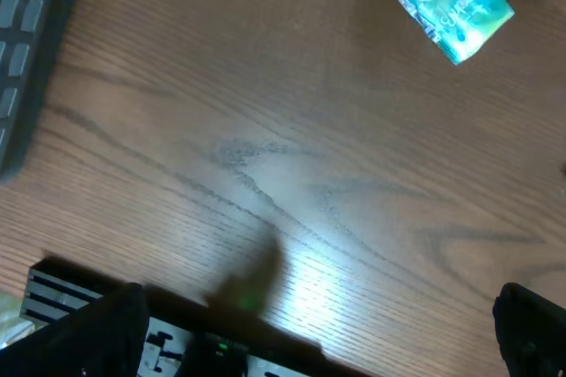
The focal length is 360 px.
In the wrist camera view, aligning the jaws with the teal packet at 456,12 takes a move of 0.11 metres to the right and 0.06 metres up.
